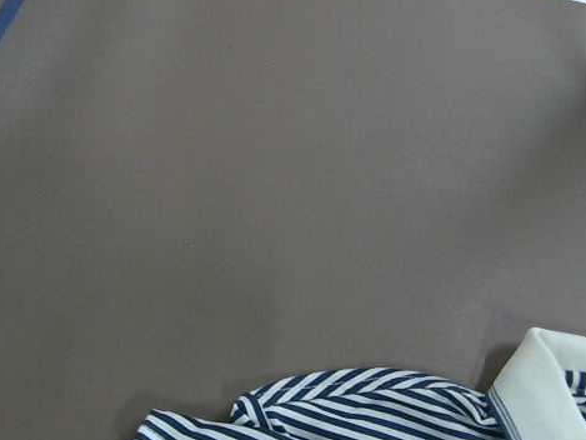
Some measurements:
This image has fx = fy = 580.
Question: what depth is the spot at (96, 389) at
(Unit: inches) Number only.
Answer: 9.7

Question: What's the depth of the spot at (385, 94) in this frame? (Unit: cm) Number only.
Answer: 34.0

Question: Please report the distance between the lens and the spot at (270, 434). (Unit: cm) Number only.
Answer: 24.1

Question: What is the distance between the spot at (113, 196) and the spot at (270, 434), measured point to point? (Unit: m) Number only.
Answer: 0.136

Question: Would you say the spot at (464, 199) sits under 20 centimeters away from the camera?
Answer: no

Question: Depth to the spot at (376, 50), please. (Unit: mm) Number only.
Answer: 352

